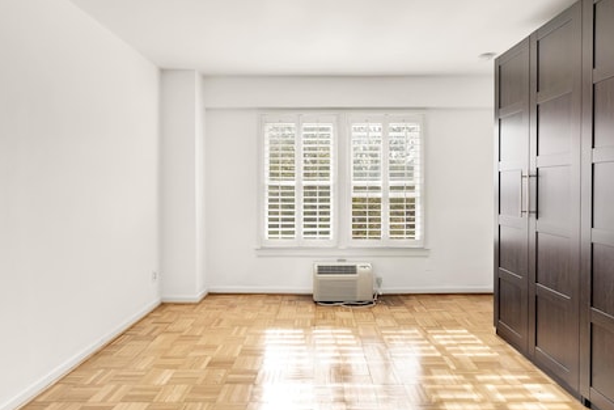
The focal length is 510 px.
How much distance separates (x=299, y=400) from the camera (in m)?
3.03

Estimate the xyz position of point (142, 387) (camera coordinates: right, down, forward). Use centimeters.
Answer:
(-103, 114, 327)

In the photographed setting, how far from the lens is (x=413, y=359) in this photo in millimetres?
3726

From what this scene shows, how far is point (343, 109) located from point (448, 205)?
1.67m

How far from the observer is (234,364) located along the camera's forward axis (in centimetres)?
366

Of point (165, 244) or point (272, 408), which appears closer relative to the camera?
point (272, 408)

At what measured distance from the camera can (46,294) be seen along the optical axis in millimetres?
3273

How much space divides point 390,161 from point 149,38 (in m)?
2.96

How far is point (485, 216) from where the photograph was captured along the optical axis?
600 centimetres

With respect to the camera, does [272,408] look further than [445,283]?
No

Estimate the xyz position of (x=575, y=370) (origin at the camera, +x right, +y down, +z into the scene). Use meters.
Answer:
(1.58, 0.97, 2.99)

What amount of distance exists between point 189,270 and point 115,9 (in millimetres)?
2861

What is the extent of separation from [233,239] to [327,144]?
5.13ft

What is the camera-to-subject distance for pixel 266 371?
3.52m

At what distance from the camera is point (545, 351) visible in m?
3.38

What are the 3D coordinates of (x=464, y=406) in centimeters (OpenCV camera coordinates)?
(89, 114, 290)

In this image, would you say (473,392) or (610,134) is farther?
(473,392)

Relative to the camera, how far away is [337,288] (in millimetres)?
5590

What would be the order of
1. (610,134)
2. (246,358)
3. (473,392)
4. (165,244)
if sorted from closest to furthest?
(610,134) → (473,392) → (246,358) → (165,244)

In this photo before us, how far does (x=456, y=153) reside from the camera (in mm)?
5977

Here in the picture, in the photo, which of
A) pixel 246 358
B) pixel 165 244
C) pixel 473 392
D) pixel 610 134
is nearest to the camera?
pixel 610 134

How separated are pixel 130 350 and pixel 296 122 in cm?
312

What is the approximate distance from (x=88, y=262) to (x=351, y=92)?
3.41 meters
